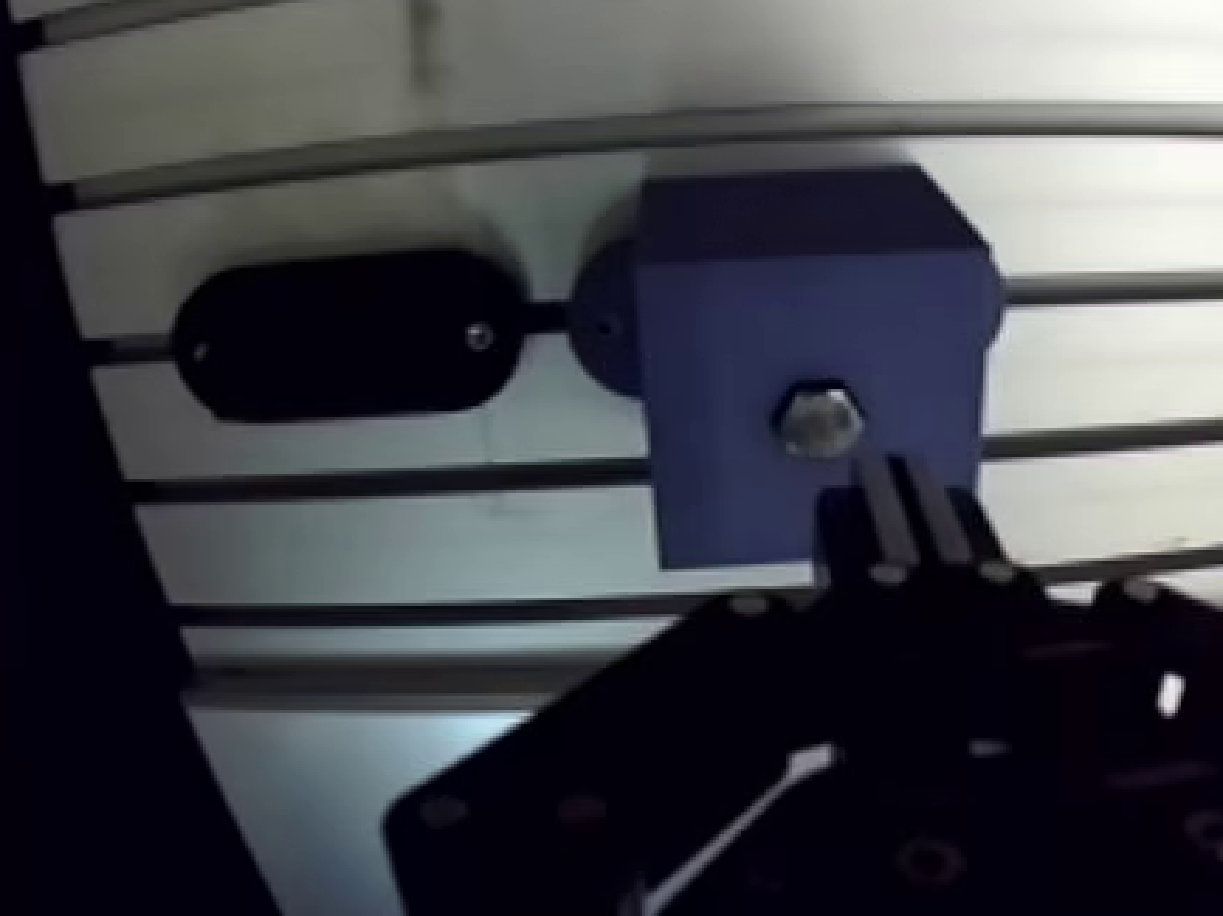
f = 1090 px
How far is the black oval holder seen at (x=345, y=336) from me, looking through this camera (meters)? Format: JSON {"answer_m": 0.285}
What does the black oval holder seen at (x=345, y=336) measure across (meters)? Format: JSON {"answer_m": 0.044}
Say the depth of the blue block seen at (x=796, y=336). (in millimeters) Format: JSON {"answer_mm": 225}
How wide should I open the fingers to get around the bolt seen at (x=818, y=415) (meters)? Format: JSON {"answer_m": 0.020}
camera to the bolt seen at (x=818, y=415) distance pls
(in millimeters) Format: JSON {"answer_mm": 231}
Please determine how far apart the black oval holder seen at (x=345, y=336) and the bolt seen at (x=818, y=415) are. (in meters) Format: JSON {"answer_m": 0.135}
